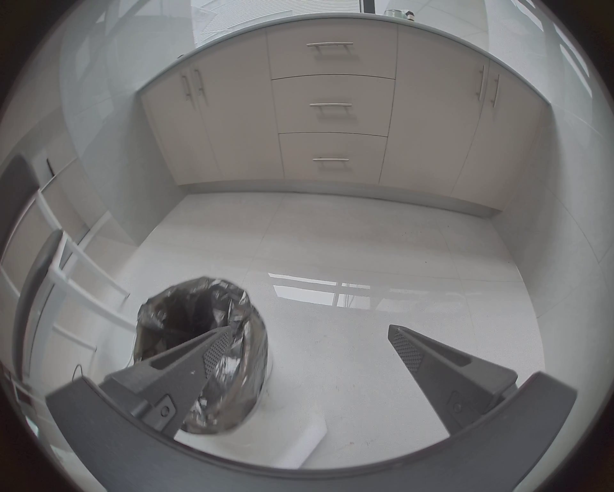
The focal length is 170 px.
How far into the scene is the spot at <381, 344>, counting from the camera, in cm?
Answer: approx. 38.7 centimetres
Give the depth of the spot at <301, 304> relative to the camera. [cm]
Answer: approx. 48.6 centimetres
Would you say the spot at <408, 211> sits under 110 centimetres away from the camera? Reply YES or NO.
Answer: YES
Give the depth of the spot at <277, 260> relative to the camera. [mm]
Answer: approx. 601 millimetres
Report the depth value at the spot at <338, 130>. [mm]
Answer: approx. 567 millimetres
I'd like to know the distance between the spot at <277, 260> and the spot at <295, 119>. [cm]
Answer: approx. 55.9 centimetres
